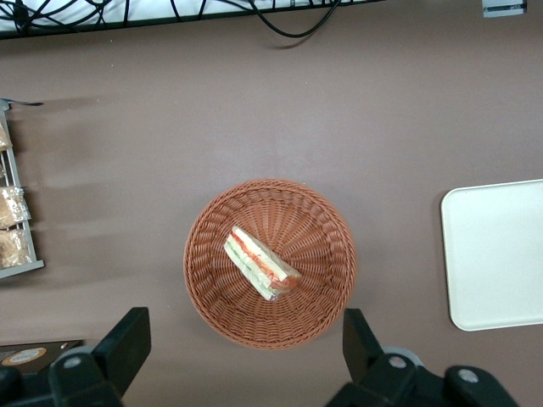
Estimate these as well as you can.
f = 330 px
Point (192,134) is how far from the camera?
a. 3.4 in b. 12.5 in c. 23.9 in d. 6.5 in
c
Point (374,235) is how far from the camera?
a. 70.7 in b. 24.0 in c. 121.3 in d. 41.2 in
b
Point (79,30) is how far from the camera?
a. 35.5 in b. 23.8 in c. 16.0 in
b
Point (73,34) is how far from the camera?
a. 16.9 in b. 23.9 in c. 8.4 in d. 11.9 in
b
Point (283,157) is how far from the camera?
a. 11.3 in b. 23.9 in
b
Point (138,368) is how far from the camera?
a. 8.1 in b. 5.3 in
b
